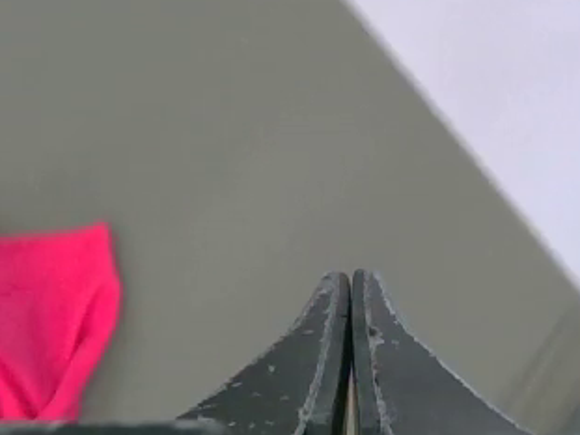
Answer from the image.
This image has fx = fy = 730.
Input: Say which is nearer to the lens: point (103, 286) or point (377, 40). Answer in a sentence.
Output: Point (103, 286) is closest.
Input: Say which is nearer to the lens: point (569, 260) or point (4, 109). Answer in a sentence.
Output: Point (4, 109) is closest.
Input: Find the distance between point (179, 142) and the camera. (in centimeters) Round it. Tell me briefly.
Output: About 48 centimetres from the camera.
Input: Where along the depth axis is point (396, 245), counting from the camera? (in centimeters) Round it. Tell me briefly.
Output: Looks like 52 centimetres.
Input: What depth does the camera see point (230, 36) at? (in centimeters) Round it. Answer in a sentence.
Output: Point (230, 36) sits about 51 centimetres away.
